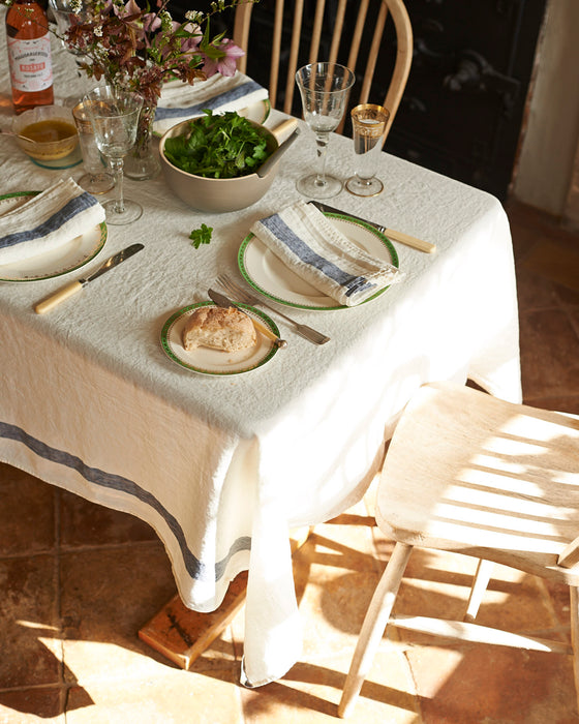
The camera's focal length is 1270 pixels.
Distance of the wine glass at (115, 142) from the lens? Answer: 183 centimeters
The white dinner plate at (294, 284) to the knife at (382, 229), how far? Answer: 18 centimeters
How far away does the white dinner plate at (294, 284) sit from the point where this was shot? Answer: 182 centimeters
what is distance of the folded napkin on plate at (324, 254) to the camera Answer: 184 centimeters
